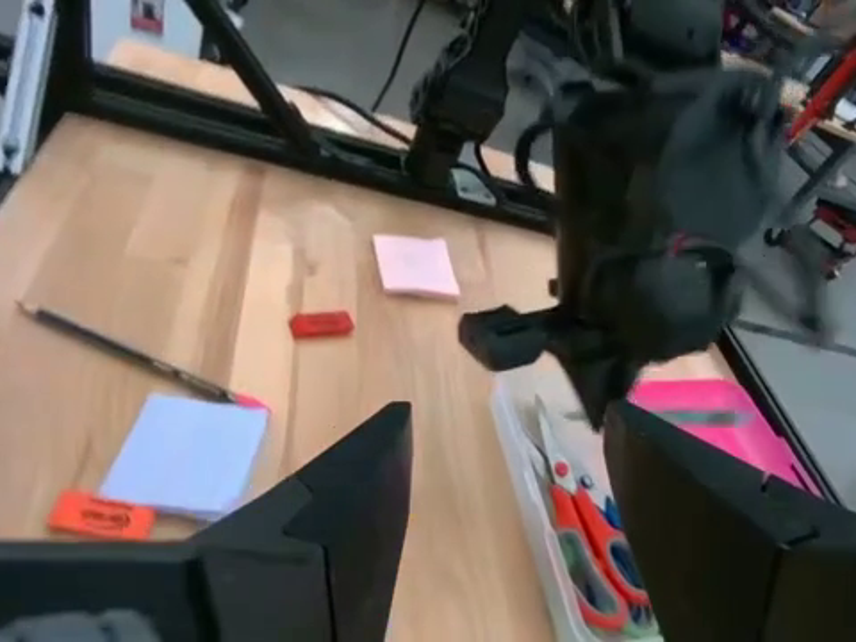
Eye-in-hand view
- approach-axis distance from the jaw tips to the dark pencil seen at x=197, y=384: 25.1 centimeters
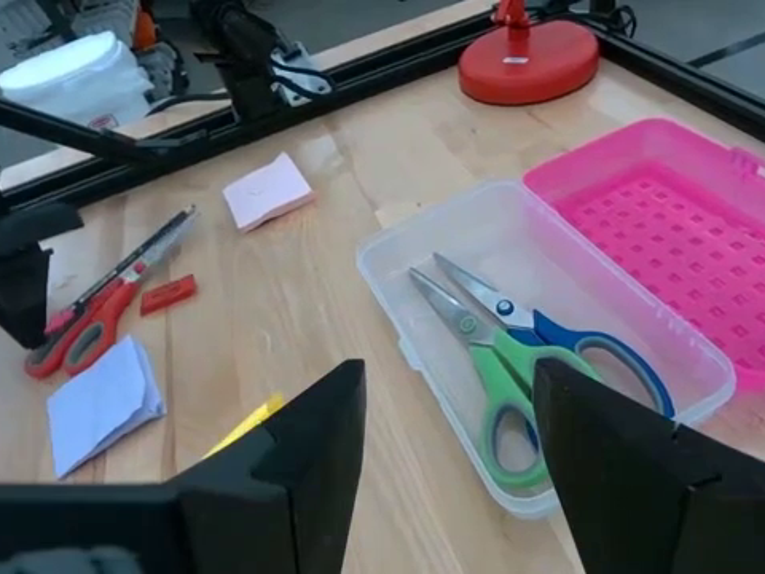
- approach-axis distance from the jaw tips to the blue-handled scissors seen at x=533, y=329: 18.9 centimeters
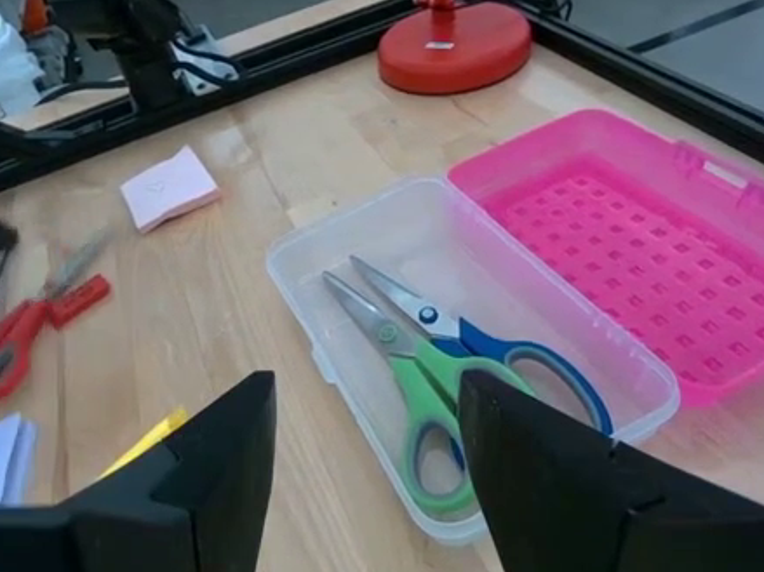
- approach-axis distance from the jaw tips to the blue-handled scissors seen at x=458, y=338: 18.9 centimeters
